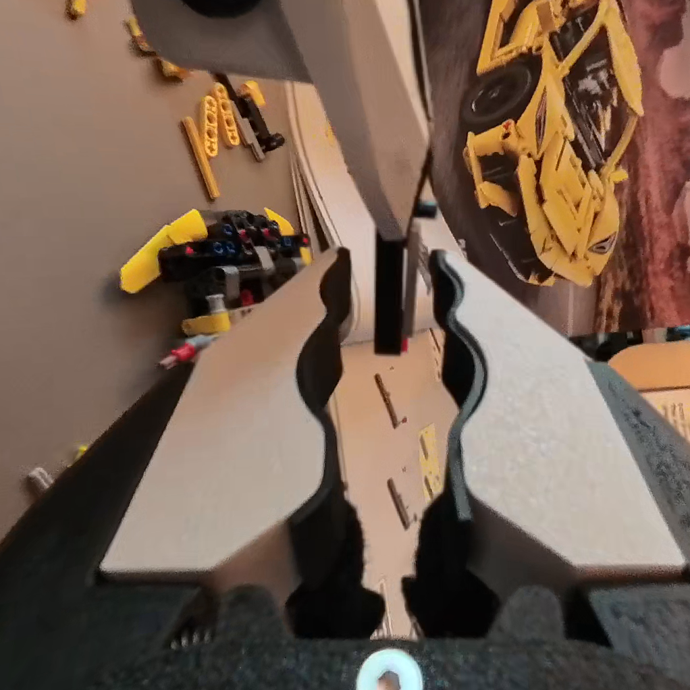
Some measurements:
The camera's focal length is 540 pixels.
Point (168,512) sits 7.4 centimeters from the camera.
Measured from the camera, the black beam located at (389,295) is 14.6 centimeters away.
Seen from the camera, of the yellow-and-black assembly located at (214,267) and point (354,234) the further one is point (354,234).
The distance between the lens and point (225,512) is 7.3 centimeters.
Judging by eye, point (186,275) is 24.2 centimeters from the camera.
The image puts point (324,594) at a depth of 28.4 centimeters.
